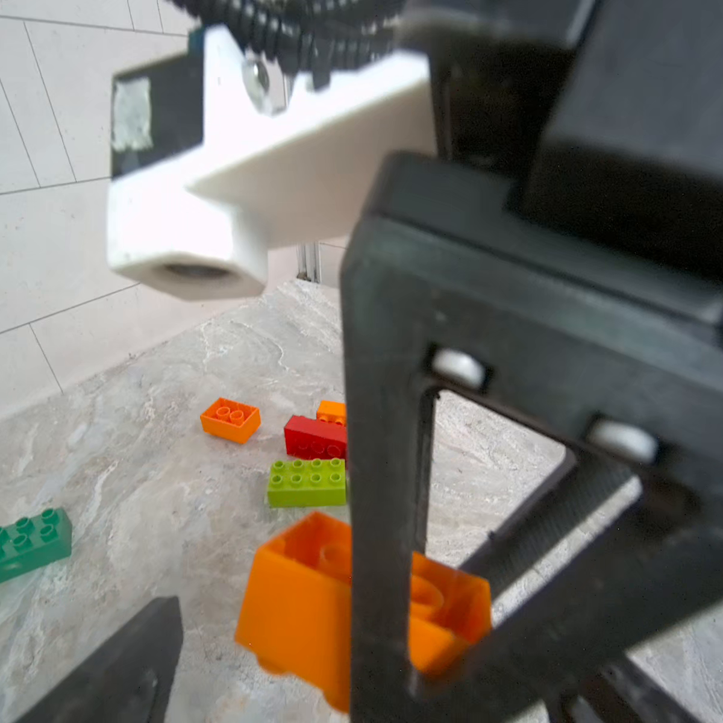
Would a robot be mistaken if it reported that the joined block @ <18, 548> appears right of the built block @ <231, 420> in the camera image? yes
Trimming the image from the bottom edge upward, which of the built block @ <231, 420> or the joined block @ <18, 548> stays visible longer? the built block
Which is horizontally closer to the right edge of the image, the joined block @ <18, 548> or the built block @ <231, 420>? the built block
